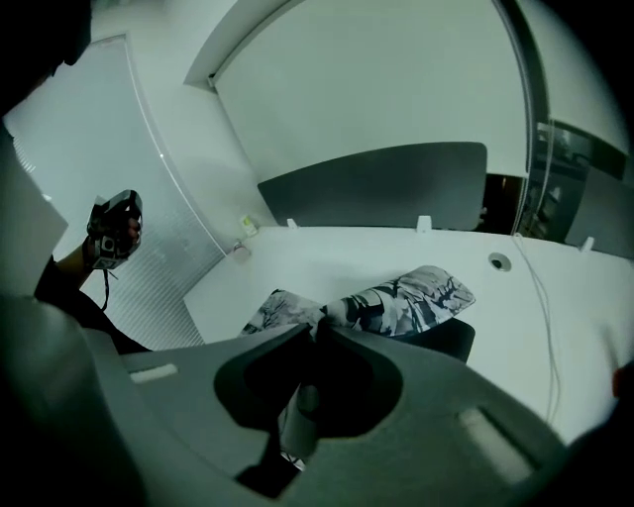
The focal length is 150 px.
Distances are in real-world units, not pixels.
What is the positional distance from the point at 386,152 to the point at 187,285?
3.271 feet

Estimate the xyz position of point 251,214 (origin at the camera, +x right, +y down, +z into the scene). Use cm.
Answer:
(-40.9, -23.8, 89.4)

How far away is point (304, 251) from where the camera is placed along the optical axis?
0.505 meters

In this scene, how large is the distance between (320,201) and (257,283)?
35.5 cm

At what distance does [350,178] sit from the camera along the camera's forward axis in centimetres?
41.1

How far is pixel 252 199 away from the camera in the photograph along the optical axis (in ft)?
2.900

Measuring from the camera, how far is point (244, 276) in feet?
1.664

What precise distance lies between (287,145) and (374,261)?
0.628 m

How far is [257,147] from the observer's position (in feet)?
2.192

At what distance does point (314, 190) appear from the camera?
50.2 cm

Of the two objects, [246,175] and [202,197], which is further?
[246,175]

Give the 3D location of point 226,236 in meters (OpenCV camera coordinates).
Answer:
(-0.518, -0.091, 0.793)

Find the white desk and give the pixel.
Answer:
[376,253]

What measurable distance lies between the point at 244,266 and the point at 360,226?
1.526 feet

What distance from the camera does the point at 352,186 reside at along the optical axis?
16.71 inches

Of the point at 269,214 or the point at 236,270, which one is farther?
the point at 269,214

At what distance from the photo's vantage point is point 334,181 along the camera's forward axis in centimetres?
44.3

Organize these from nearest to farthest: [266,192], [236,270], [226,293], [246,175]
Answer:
[226,293] < [236,270] < [266,192] < [246,175]

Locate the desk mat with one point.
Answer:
[396,298]
